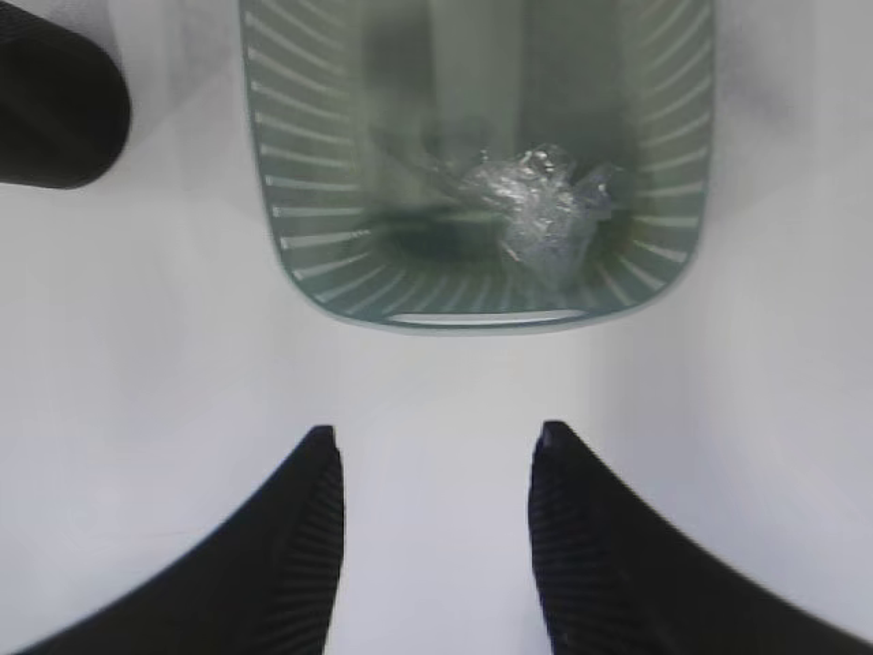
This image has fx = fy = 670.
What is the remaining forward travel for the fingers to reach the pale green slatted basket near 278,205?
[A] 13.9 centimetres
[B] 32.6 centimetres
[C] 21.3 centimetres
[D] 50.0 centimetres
A
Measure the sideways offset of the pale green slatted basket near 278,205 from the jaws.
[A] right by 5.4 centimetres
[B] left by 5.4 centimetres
B
